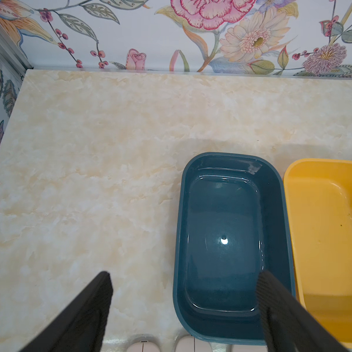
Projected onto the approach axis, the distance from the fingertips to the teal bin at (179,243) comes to 0.144 m.
